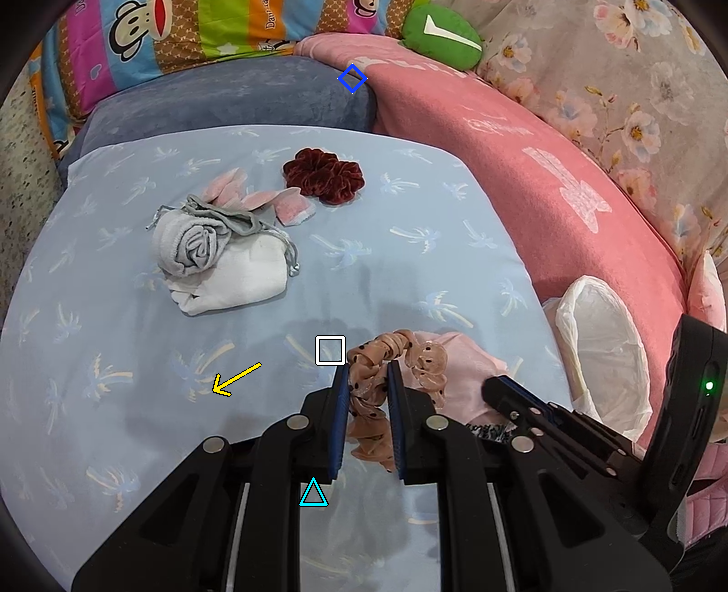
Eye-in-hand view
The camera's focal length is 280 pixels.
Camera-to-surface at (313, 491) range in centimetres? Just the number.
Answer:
14.6
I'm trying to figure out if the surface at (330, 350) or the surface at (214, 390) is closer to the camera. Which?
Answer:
surface at (214, 390)
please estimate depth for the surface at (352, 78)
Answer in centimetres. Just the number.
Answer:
55.9
